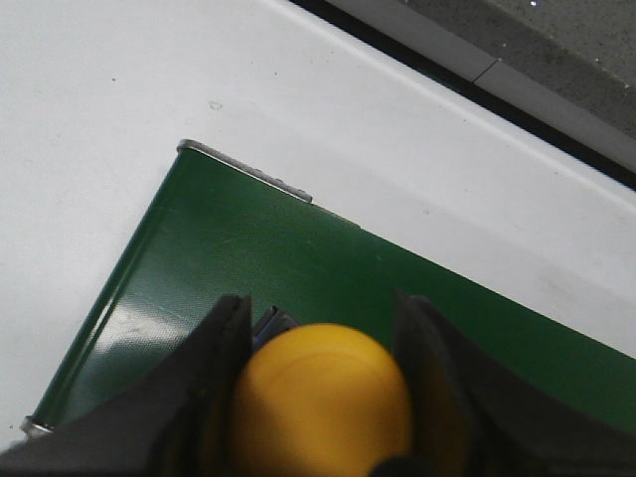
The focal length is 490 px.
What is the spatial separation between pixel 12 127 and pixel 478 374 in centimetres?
32.7

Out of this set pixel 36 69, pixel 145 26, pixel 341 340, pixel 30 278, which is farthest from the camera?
pixel 145 26

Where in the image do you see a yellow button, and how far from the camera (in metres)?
(323, 398), 0.097 metres

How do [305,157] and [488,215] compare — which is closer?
[305,157]

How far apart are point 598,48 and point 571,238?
0.155 m

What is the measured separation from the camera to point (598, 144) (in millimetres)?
432

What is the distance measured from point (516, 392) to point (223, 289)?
0.196m

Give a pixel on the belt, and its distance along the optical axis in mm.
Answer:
[249,249], 265 mm

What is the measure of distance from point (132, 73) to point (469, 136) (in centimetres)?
27.1

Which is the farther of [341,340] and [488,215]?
[488,215]

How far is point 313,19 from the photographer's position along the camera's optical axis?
40.4 cm

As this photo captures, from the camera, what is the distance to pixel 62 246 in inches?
11.85

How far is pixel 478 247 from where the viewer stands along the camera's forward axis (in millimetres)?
388

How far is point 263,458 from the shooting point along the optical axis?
0.310 feet

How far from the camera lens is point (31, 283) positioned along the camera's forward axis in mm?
291

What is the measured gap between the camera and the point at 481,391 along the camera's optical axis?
78 mm

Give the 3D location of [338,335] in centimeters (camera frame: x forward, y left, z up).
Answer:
(10.7, -0.4, -2.6)

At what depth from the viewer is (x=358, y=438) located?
0.094m

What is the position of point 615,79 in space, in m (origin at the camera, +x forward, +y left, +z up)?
(0.348, -0.210, 0.097)
